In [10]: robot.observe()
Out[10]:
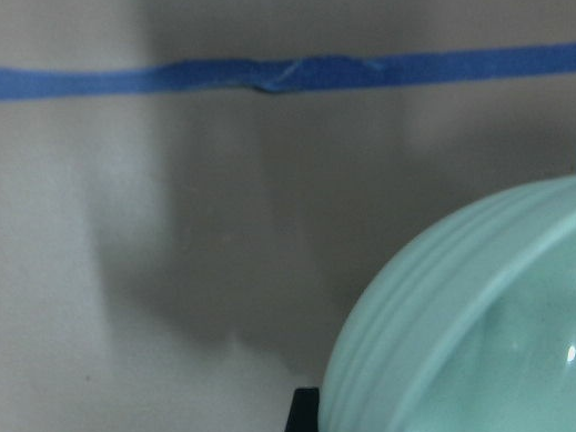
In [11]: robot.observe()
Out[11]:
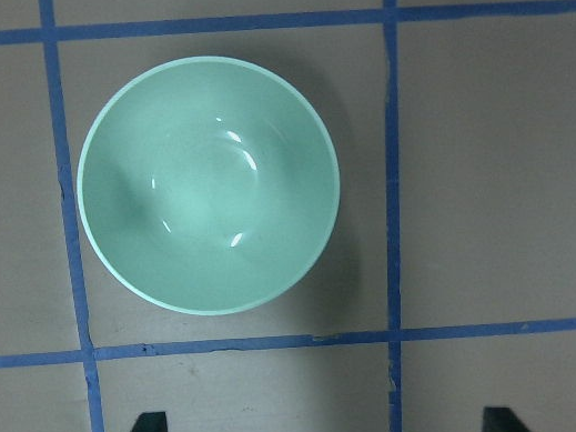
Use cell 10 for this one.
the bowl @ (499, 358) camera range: 177 mm.
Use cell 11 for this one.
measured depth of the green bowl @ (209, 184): 372 mm.
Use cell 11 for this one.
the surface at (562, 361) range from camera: 406 mm.
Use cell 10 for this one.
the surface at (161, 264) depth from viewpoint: 173 mm.
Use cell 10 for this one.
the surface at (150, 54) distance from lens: 162 mm.
